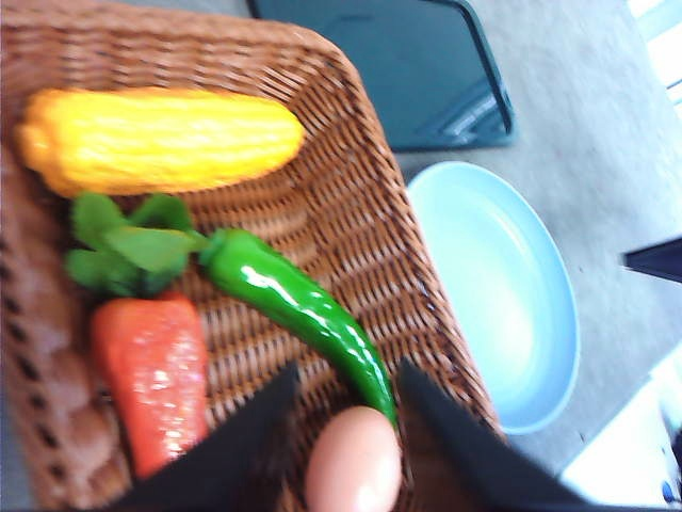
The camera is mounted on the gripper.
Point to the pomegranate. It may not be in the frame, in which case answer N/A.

N/A

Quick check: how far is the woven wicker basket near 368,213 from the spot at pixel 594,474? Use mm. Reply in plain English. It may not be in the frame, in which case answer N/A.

The actual distance between the woven wicker basket near 368,213 and the spot at pixel 594,474 is close to 299 millimetres.

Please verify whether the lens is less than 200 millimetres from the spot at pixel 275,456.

yep

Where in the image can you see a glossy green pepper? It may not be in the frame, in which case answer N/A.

304,307

